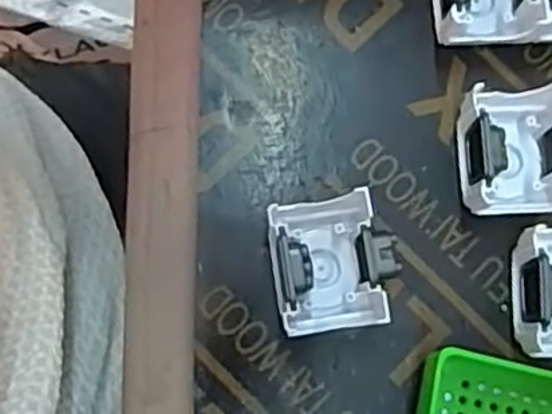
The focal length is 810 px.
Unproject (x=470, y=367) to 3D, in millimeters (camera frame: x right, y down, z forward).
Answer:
(87, 71, 356)

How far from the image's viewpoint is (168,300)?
0.360m

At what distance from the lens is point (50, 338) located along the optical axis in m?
0.360

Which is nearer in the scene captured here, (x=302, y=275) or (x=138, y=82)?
(x=302, y=275)

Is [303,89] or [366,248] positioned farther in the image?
[303,89]

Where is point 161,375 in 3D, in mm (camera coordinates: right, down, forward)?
(-50, 74, 353)

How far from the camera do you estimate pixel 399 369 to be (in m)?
0.366

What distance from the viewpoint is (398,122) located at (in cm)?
38.6

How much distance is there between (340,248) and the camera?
0.365 m

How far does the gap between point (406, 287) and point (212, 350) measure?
94 millimetres

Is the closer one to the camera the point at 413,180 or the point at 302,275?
the point at 302,275

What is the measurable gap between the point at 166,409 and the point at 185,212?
0.087m

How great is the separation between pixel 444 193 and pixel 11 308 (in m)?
0.209

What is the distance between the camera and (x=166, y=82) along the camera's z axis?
37.4 centimetres

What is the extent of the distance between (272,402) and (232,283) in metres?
0.056

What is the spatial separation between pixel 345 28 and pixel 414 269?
122 millimetres

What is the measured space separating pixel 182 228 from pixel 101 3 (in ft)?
0.856

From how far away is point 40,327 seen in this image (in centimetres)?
36.3

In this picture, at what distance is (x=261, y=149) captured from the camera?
380 millimetres

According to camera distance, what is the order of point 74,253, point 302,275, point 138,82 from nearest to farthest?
point 302,275
point 138,82
point 74,253

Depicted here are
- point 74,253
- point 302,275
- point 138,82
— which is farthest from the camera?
point 74,253

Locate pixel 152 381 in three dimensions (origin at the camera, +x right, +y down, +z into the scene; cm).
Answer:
(-5.4, 7.6, 35.4)

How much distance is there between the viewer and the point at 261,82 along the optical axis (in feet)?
1.263
